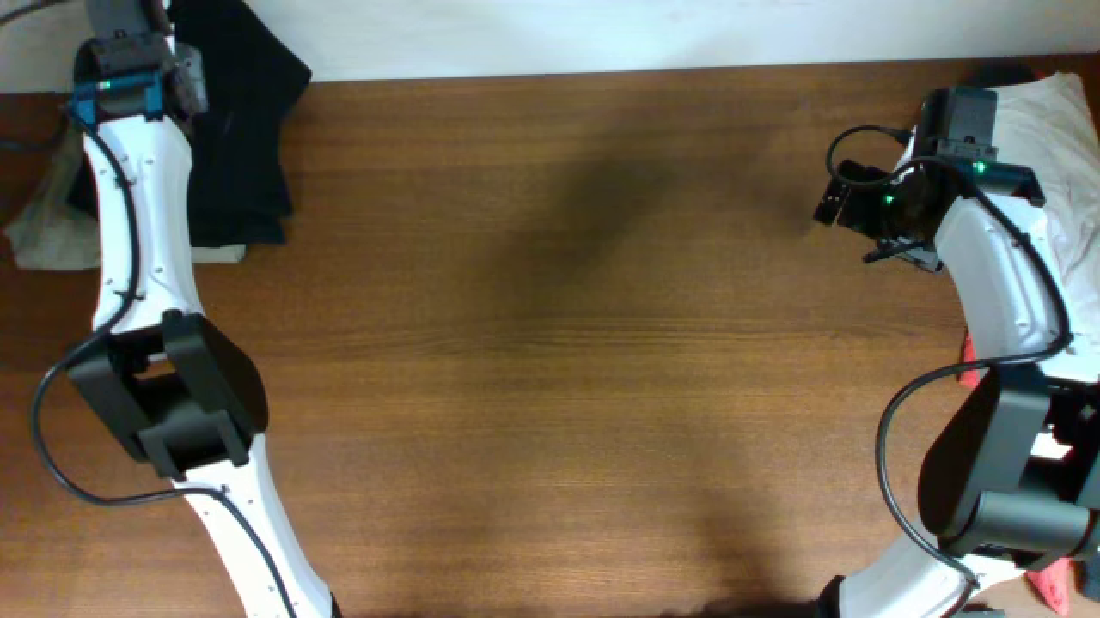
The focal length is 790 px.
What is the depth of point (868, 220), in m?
0.792
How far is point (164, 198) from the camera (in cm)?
57.1
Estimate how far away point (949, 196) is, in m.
0.607
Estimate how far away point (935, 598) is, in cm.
58.1
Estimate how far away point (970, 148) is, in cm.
66.6
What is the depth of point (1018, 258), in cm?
54.4
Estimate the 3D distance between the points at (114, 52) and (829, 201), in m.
0.677
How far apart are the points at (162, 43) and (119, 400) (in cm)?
31.8
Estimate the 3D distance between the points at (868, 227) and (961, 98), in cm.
16.2
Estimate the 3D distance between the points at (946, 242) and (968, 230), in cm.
2.8
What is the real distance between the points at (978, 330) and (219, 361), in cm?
52.5
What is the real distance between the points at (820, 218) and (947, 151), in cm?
16.7
